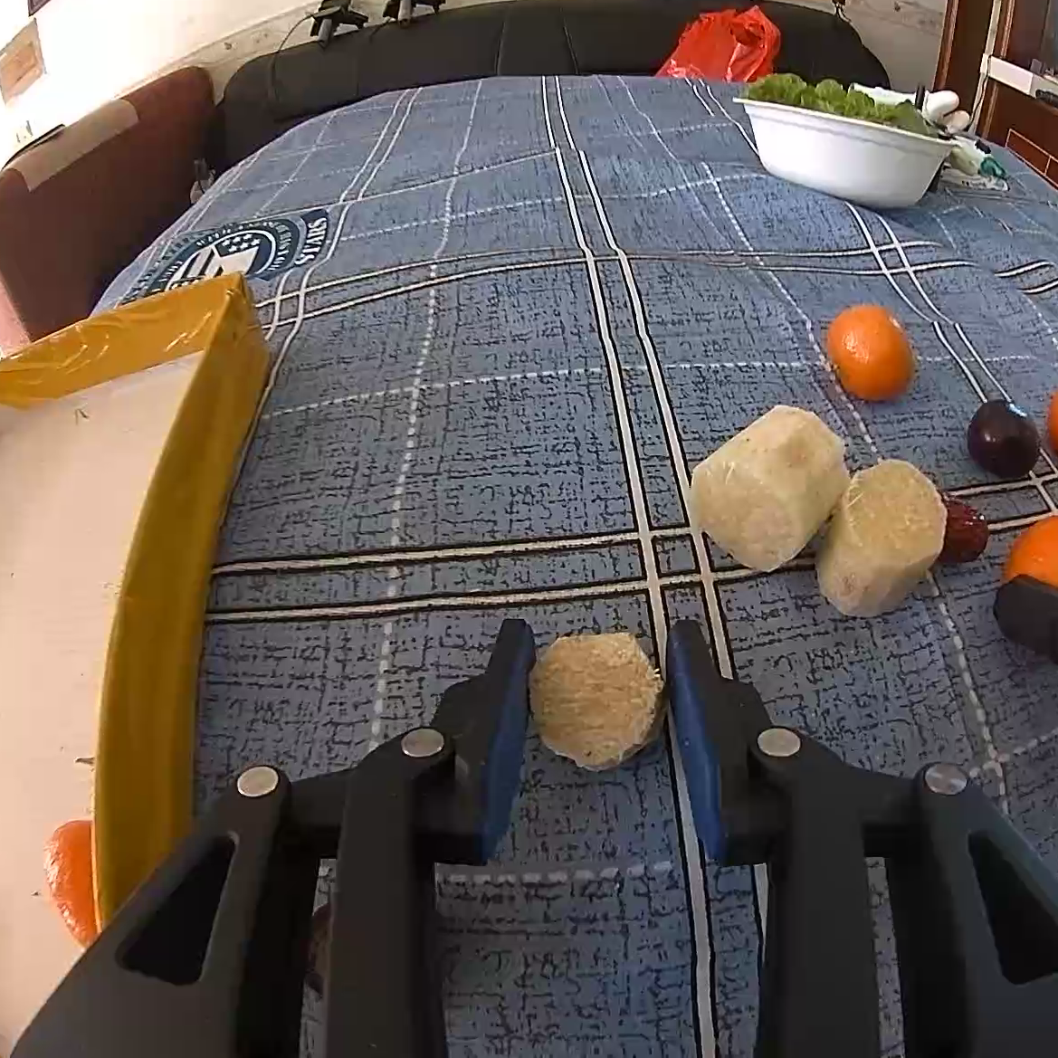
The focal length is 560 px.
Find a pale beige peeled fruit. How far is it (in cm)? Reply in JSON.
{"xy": [776, 480], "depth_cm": 12.3}
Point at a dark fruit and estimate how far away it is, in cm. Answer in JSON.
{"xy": [1003, 443], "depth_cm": 15.5}
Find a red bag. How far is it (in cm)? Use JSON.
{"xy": [731, 46], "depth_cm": 77.5}
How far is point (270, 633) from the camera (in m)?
0.133
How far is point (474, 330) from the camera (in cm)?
21.5
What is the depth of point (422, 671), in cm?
12.8
